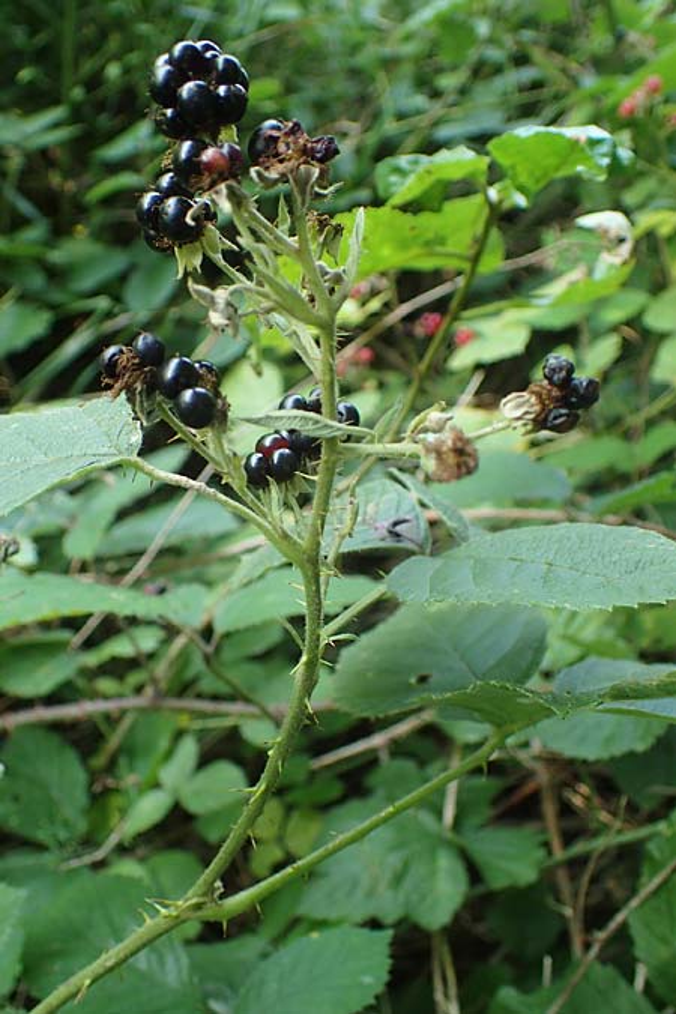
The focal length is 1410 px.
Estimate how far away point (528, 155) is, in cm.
31.9
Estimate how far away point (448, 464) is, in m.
0.192
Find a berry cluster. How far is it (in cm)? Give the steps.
Pixel: (196, 158)
Opposite edges: (169, 251), (209, 42)
Span in pixels = √((209 − 169)² + (251 − 42)²) = 213 px
True span ≈ 3.0 cm
Distance from the camera = focal length × true span ÷ span in pixels = 1410 × 3.0 ÷ 213 = 19.9 cm
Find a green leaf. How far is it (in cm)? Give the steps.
Pixel: (436, 655)
Opposite edges: (334, 681), (546, 628)
Span in pixels = √((546 − 334)² + (681 − 628)²) = 219 px
True span ≈ 4.2 cm
Distance from the camera = focal length × true span ÷ span in pixels = 1410 × 4.2 ÷ 219 = 27.0 cm
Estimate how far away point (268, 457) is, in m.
0.214
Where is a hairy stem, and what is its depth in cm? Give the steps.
Pixel: (350, 837)
Opposite edges: (200, 918), (510, 732)
Span in pixels = √((510 − 200)² + (918 − 732)²) = 362 px
True span ≈ 5.7 cm
Distance from the camera = focal length × true span ÷ span in pixels = 1410 × 5.7 ÷ 362 = 22.2 cm
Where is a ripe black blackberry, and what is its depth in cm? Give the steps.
Pixel: (199, 89)
Opposite edges: (155, 120), (238, 60)
Span in pixels = √((238 − 155)² + (120 − 60)²) = 102 px
True span ≈ 1.5 cm
Distance from the camera = focal length × true span ÷ span in pixels = 1410 × 1.5 ÷ 102 = 20.7 cm
